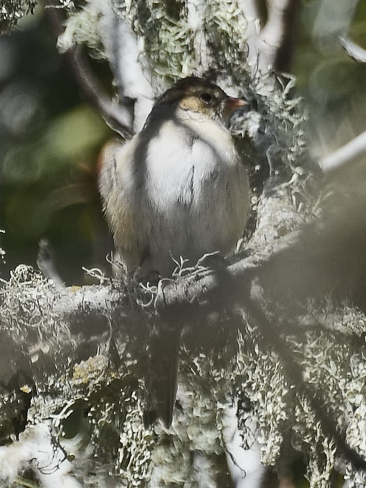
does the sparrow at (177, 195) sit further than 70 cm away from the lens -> No
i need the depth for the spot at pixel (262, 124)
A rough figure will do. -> Around 49 cm
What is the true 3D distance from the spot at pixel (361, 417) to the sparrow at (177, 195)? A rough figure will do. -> Around 11 cm
